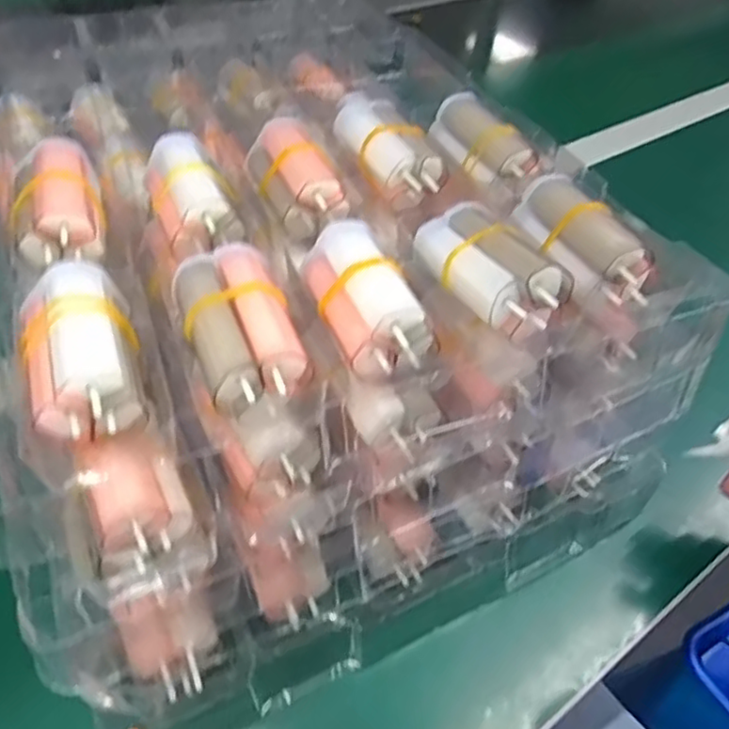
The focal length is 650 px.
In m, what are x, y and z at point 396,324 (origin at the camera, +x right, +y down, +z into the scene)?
(0.011, -0.014, 0.232)

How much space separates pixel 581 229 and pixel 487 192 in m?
0.069

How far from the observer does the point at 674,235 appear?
0.942m

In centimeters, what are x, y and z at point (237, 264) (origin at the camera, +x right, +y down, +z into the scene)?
(-4.8, -3.7, 24.2)

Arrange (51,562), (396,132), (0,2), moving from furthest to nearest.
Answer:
(0,2) → (396,132) → (51,562)

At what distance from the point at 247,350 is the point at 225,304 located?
0.080 ft

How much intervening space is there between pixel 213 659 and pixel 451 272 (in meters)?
0.178

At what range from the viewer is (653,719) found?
1.998 feet

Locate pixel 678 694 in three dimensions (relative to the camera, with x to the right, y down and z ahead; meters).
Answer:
(0.290, 0.305, 0.607)

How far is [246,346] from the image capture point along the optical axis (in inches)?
8.46

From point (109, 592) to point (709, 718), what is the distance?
586 millimetres

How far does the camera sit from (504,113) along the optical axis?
35.5cm

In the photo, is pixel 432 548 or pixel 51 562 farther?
pixel 432 548

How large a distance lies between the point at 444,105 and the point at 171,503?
25.2 cm

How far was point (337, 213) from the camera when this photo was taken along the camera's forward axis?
29.9 centimetres

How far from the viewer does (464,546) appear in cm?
29.2

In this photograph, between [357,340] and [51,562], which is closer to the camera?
[51,562]

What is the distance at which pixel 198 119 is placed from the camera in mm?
408

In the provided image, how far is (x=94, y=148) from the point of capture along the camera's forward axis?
40.3 centimetres

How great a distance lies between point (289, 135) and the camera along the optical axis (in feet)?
1.039

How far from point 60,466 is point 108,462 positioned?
1.5 cm

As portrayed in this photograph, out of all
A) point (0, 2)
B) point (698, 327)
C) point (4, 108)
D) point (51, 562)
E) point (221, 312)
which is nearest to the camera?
point (51, 562)
